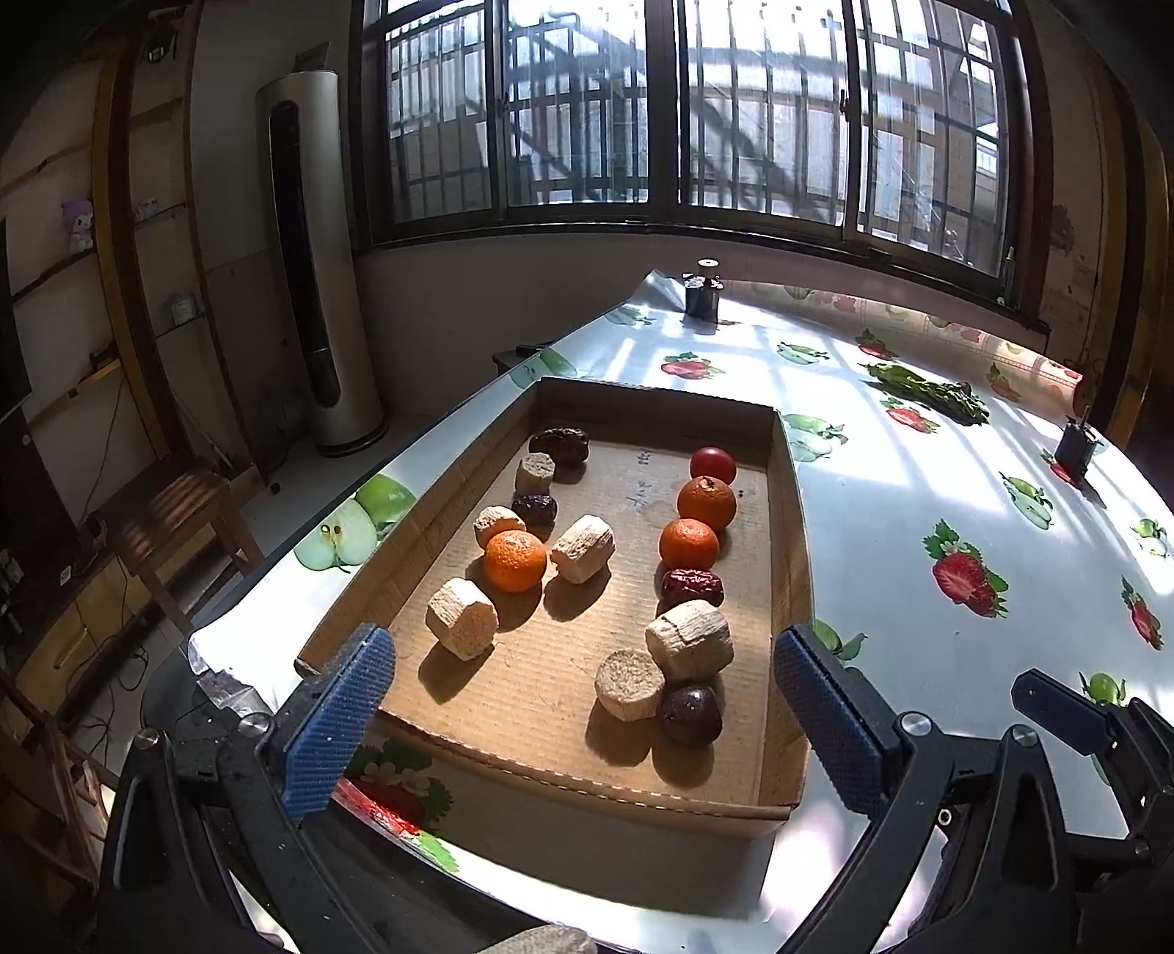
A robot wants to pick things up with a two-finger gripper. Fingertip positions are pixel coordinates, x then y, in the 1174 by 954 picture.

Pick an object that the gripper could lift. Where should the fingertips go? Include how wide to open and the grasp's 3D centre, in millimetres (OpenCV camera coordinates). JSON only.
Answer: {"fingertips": [[477, 576], [626, 558]], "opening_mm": 82, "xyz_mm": [-18, 40, 239]}

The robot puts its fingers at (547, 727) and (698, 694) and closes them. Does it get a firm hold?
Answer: No

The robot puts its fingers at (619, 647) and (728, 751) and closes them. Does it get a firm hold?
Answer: Yes

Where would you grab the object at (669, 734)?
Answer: [[580, 663], [750, 713]]

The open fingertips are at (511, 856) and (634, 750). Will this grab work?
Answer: Yes

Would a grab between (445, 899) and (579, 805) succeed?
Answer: No

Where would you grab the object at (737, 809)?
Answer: [[566, 836], [586, 771]]

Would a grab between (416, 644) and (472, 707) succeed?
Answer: No

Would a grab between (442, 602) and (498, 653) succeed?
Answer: Yes

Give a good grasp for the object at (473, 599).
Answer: [[427, 593], [511, 671]]

